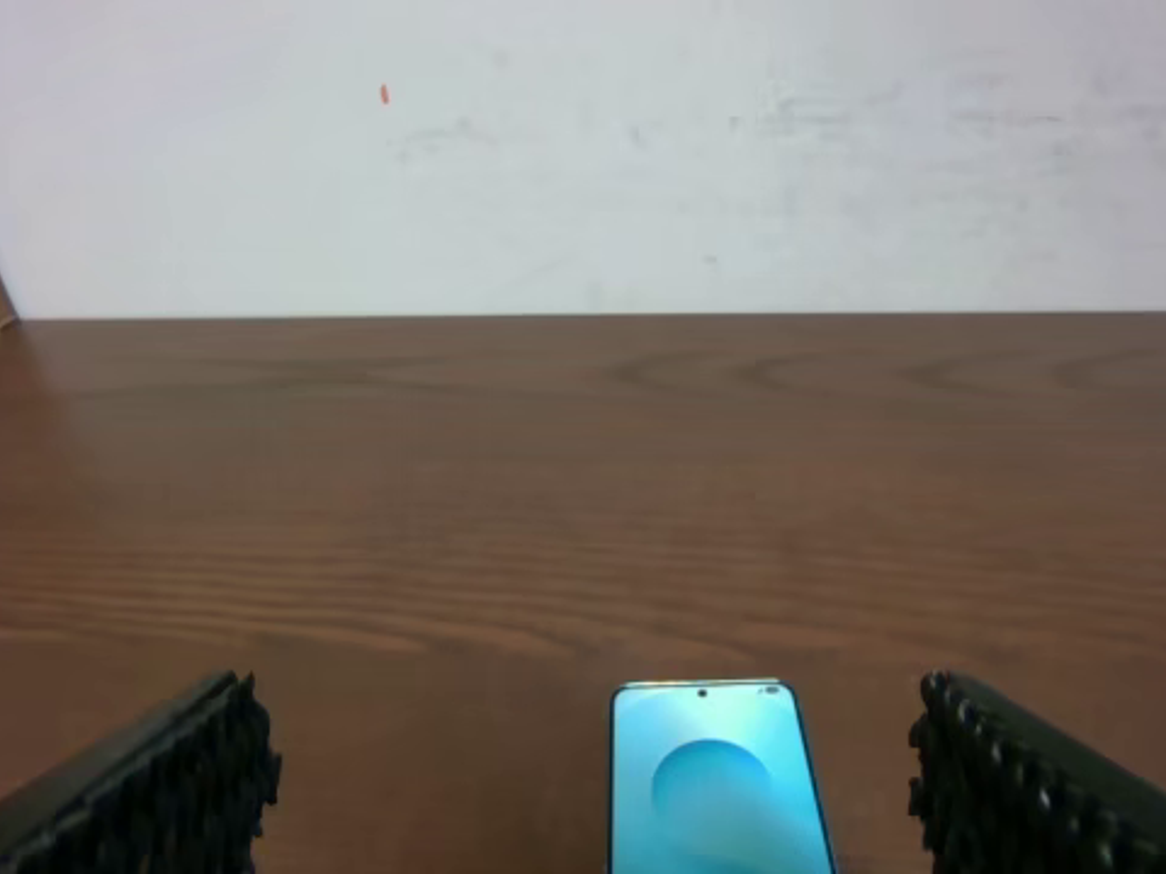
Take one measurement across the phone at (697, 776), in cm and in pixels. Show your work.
Actual size ≈ 6.7 cm
Edge pixels: (610, 776), (812, 776)
Size in pixels = 812 − 610 = 202 px
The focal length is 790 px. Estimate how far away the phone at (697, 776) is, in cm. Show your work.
Distance from the camera = focal length × actual size / size in pixels = 790 × 6.7 / 202 = 26.2 cm
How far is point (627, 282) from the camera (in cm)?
60.4
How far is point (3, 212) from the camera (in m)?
0.615
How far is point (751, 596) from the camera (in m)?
0.349
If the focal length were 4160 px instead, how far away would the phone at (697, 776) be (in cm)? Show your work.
Distance from the camera = focal length × actual size / size in pixels = 4160 × 6.7 / 202 = 138.0 cm
